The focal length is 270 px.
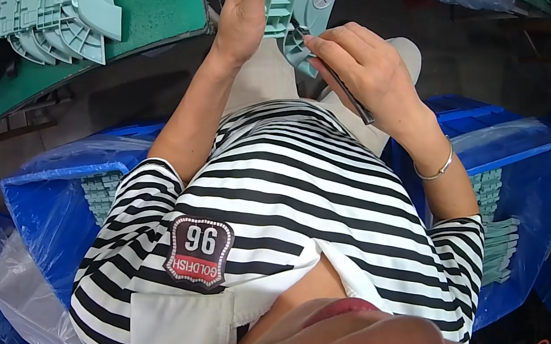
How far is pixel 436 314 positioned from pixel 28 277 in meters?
1.78

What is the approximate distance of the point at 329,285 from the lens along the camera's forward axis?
210 millimetres

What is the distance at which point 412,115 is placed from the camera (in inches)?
9.41

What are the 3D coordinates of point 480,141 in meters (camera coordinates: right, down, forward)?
(0.501, -0.079, 0.510)

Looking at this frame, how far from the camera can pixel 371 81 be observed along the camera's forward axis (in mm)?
213

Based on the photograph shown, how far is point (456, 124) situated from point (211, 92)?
0.79m

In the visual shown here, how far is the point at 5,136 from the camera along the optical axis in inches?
37.31

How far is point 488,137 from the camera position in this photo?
513mm

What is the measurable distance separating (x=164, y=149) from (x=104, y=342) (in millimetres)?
243

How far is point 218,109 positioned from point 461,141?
550 mm

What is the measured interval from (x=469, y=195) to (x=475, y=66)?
44.35 inches

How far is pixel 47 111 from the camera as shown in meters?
1.10

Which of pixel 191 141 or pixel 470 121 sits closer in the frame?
pixel 191 141

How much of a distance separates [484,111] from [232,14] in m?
0.92

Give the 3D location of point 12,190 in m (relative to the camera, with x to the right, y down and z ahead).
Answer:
(-0.775, 0.046, 0.511)

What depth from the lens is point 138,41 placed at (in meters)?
0.35

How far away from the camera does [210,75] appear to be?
260mm

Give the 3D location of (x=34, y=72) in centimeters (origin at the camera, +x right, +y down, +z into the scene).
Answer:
(-47.4, -21.3, 34.9)

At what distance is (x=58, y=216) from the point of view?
680 mm
